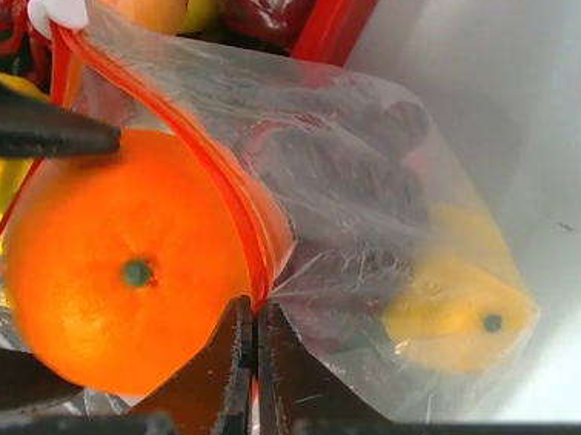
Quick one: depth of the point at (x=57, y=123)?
Roughly 13.9 cm from the viewpoint.
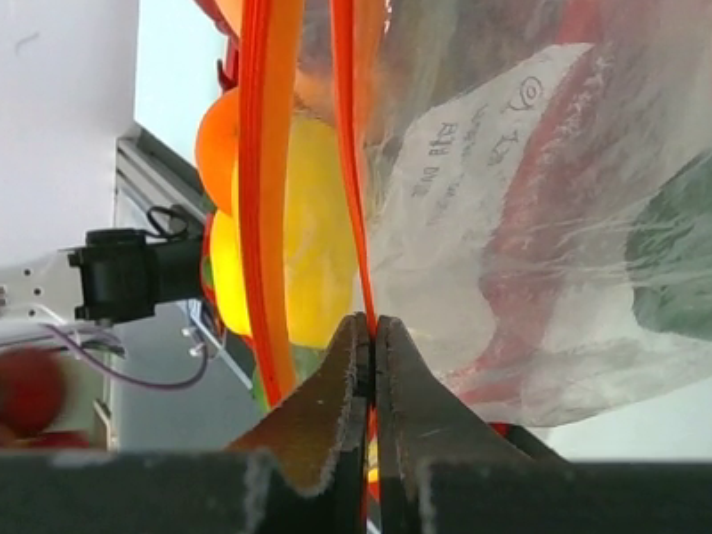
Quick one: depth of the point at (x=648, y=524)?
Roughly 3.3 cm from the viewpoint.
